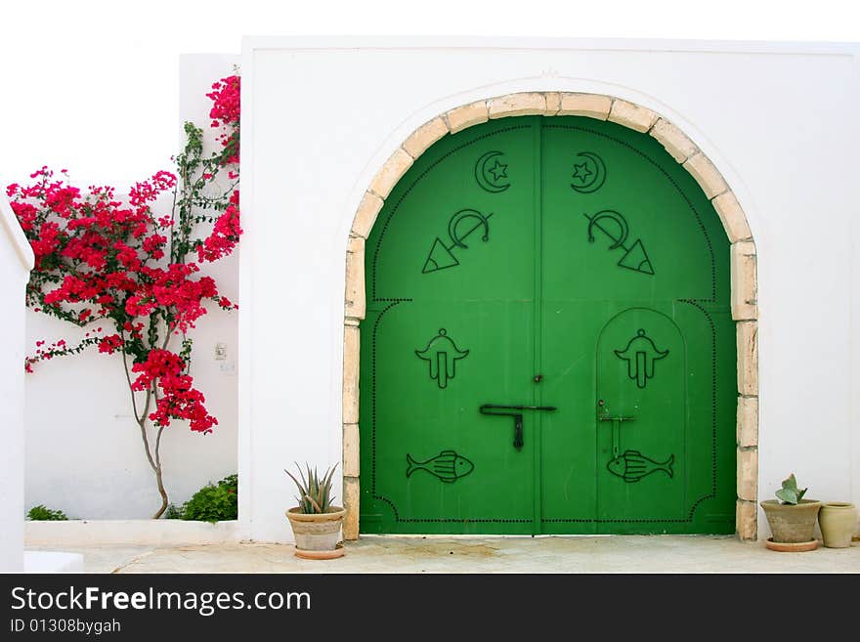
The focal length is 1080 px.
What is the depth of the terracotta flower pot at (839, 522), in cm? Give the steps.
Edge pixels: (839, 501), (839, 548)
Actual size ~ 26.0 cm
Size in the image = 548 - 501 = 47 px
Depth = focal length * actual size / size in the image = 1080 * 26.0 / 47 = 597.4 cm
